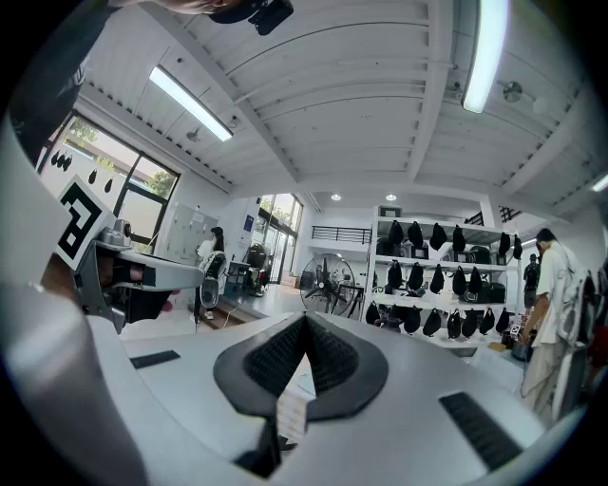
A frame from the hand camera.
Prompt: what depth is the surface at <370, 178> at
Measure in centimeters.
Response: The surface at <370, 178> sits about 213.9 cm away.

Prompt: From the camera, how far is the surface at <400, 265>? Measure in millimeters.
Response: It's about 1333 mm away.

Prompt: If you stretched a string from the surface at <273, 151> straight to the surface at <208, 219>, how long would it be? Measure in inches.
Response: Estimated: 72.1 in.

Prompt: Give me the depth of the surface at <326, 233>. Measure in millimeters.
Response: Looks like 7548 mm.

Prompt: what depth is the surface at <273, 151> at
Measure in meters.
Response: About 1.860 m from the camera.

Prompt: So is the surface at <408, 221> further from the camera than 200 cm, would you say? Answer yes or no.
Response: no

